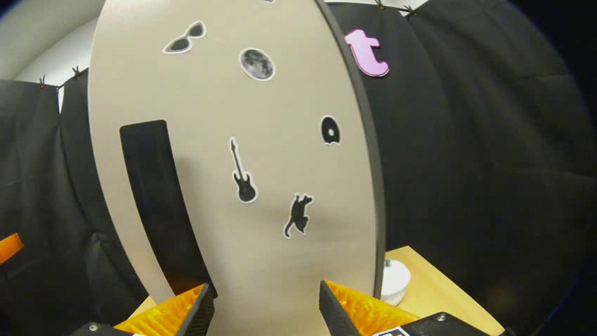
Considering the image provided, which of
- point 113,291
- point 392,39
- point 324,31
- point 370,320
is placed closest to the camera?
point 370,320

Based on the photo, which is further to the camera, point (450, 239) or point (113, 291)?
point (450, 239)

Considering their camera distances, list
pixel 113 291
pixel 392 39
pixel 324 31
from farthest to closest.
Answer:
1. pixel 392 39
2. pixel 113 291
3. pixel 324 31

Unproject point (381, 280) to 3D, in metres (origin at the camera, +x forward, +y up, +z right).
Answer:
(0.444, -0.286, 0.206)

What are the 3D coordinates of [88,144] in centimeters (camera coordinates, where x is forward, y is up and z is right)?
(73.8, 16.2, -99.5)

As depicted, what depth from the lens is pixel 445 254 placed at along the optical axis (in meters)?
0.969

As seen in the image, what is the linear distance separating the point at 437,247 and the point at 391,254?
31.1cm

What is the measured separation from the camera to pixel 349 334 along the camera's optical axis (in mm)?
77

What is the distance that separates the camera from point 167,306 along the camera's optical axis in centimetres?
8.7

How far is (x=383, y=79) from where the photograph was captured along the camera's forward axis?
3.080 ft

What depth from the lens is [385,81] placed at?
0.940 metres

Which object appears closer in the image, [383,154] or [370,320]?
[370,320]

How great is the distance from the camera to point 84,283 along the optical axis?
0.447 meters

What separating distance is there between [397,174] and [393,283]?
0.565 metres

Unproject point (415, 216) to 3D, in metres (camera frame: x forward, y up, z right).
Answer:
(0.972, -0.249, 0.576)

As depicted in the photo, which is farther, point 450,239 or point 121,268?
point 450,239

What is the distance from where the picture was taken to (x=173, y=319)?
0.077 metres

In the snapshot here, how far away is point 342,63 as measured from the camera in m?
0.368

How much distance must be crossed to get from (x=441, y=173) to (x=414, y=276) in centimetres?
55.8

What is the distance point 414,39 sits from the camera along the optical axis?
3.048 ft

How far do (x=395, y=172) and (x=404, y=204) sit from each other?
0.574 ft

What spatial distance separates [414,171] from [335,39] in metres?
0.801

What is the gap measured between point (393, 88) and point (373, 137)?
728mm
